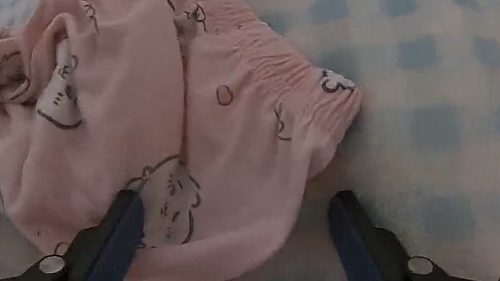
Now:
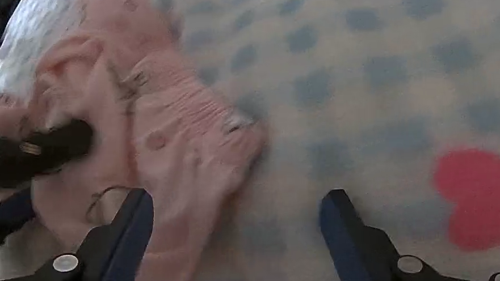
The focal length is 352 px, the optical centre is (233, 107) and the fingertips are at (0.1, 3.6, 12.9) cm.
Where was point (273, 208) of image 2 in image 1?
[371, 185]
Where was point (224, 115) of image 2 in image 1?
[315, 71]
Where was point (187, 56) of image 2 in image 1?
out of view
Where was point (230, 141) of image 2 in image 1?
[332, 102]
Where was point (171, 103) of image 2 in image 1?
[236, 50]
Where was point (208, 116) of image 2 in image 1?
[291, 72]
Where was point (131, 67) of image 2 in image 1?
out of view
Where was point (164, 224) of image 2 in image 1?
[230, 197]
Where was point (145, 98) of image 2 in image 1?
[201, 40]
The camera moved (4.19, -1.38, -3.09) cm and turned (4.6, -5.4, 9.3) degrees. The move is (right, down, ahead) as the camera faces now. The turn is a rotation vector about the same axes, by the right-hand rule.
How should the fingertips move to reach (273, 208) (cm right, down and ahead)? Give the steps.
In image 1: (371, 185)
Lens distortion: large, but it has little effect on this depth
Without the rotation = (371, 185) rotated by (-4.6, 5.4, -9.3) degrees = (428, 192)
Parallax in x = 428 - 273 = 155 px
Pixels from centre = 428 - 233 = 195 px
Depth = (focal length * move right - pixels from centre * move ahead) / parallax = (352 * 4.19 - 195 * (-3.09)) / 155 = (1474.88 - (-602.55)) / 155 = 2077.43 / 155 = 13.4 cm
Right of the camera ≈ 1.6 cm
Down from the camera ≈ 4.0 cm
Offset = (right, down, depth) - fingertips = (1.6, 4.0, 13.4) - (0.1, 3.6, 12.9) = (1.5, 0.4, 0.5) cm
If I closed now, would that point be between the fingertips? yes
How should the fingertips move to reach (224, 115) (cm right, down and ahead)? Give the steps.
In image 1: (315, 71)
Lens distortion: small
Without the rotation = (315, 71) rotated by (-4.6, 5.4, -9.3) degrees = (345, 83)
Parallax in x = 345 - 224 = 121 px
Pixels from centre = 345 - 233 = 112 px
Depth = (focal length * move right - pixels from centre * move ahead) / parallax = (352 * 4.19 - 112 * (-3.09)) / 121 = (1474.88 - (-346.08)) / 121 = 1820.96 / 121 = 15.0 cm
Right of the camera = (x - centre x) * depth / focal length = (224 - 233) * 15.0 / 352 = -0.4 cm
Down from the camera = (y - centre y) * depth / focal length = (115 - 107) * 15.0 / 352 = 0.3 cm
Offset = (right, down, depth) - fingertips = (-0.4, 0.3, 15.0) - (0.1, 3.6, 12.9) = (-0.5, -3.3, 2.1) cm
If I closed now, would that point be between the fingertips? no
